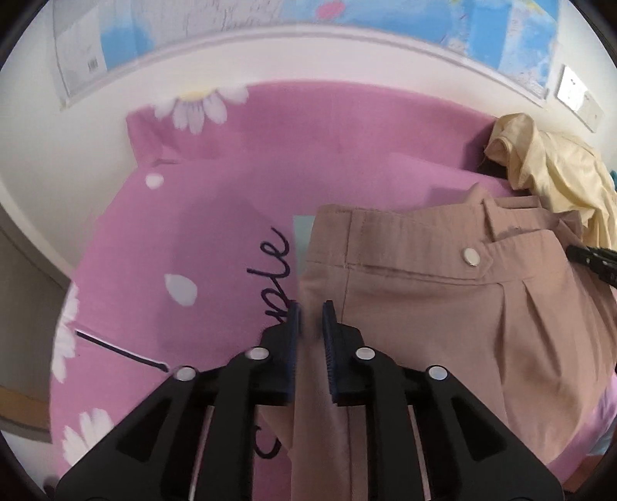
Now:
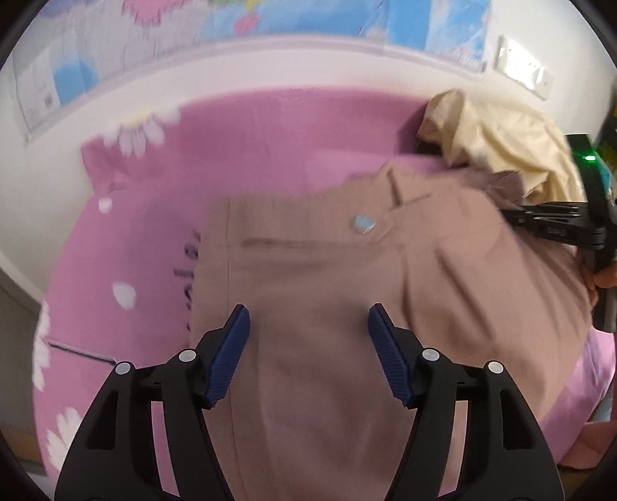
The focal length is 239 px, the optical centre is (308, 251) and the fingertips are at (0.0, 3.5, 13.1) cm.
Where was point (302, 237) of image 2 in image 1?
[422, 267]
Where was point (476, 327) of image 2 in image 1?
[550, 366]
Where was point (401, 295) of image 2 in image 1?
[496, 333]
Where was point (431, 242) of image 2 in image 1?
[522, 282]
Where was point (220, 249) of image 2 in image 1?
[339, 269]
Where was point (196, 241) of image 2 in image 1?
[274, 238]
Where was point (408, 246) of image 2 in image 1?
[506, 284]
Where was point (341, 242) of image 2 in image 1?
[453, 276]
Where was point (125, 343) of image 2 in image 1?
[178, 345]
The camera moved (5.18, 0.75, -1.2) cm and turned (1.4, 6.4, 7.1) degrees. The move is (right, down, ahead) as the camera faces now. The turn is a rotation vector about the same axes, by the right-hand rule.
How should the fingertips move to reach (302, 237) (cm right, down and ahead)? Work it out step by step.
Match in image 1: (422, 267)
Lens distortion: small
Corrected for the turn = (422, 267) rotated by (-1.4, -6.4, -7.1) degrees = (392, 260)
Parallax in x = 392 - 302 = 90 px
Pixels from centre = 392 - 308 = 84 px
Depth = (focal length × move right - pixels from centre × move ahead) / parallax = (239 × 5.18 - 84 × (-1.2)) / 90 = (1238.02 - (-100.8)) / 90 = 1338.82 / 90 = 14.9 cm
Right of the camera = (x - centre x) × depth / focal length = (302 - 308) × 14.9 / 239 = -0.4 cm
Down from the camera = (y - centre y) × depth / focal length = (237 - 251) × 14.9 / 239 = -0.9 cm
Offset = (right, down, depth) - fingertips = (-0.4, -0.9, 14.9) - (0.0, 3.5, 13.1) = (-0.4, -4.4, 1.8) cm
Would the fingertips close on that exact spot? no
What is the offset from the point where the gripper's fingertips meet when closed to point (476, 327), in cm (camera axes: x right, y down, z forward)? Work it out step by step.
Match in image 1: (550, 366)
Lens distortion: too large to triangulate
Estimated depth ≈ 12.0 cm
Right of the camera ≈ 10.8 cm
Down from the camera ≈ 4.9 cm
Offset = (right, down, depth) - fingertips = (10.8, 4.9, 12.0) - (0.0, 3.5, 13.1) = (10.8, 1.4, -1.1) cm
Would the fingertips close on that exact spot? no
